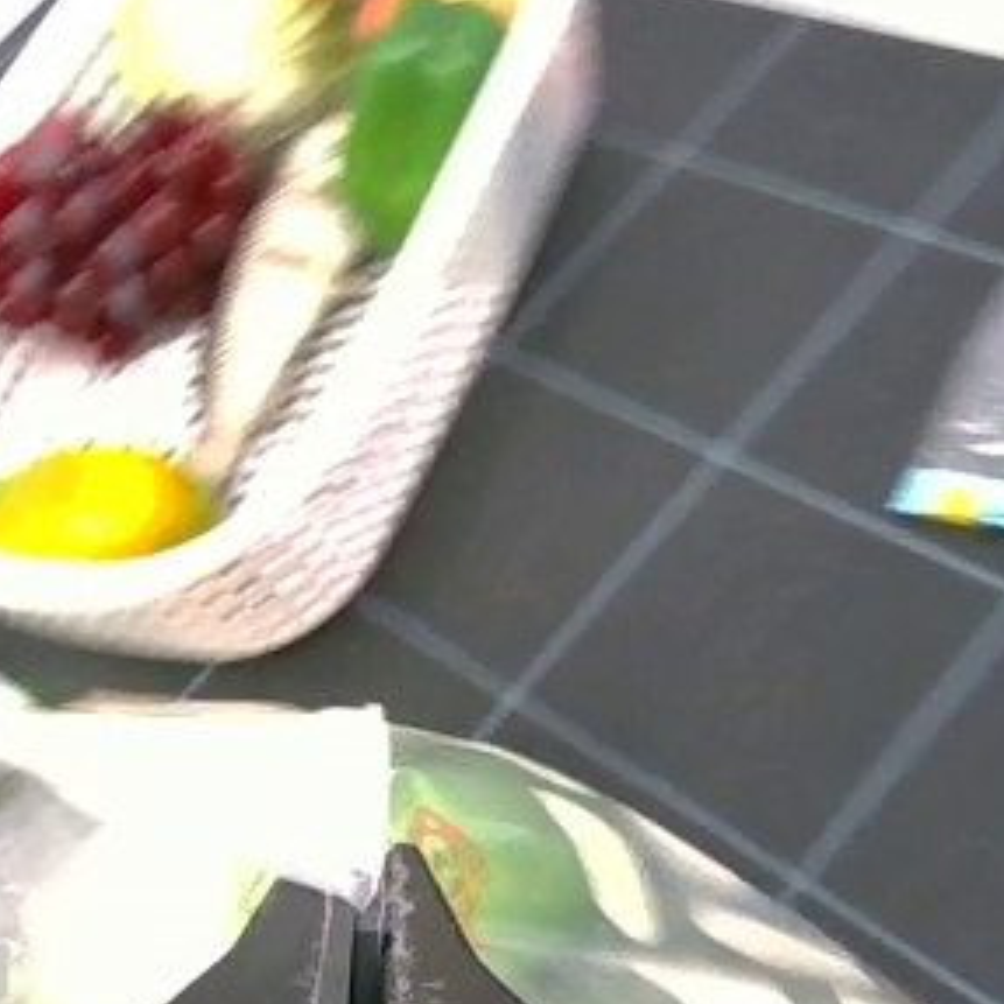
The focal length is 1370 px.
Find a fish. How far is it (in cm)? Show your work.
Pixel: (288, 274)
Opposite edges: (224, 277), (319, 323)
Span in pixels = √((319 − 224)² + (323 − 277)²) = 106 px
Physical span ≈ 4.2 cm
Distance = focal length × physical span / span in pixels = 1370 × 4.2 / 106 = 54.3 cm
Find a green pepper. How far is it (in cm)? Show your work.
Pixel: (421, 75)
Opposite edges: (351, 210), (454, 3)
Span in pixels = √((454 − 351)² + (210 − 3)²) = 231 px
Physical span ≈ 7.6 cm
Distance = focal length × physical span / span in pixels = 1370 × 7.6 / 231 = 45.1 cm
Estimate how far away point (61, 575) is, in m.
0.42
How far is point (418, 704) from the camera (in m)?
0.45
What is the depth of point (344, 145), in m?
0.48
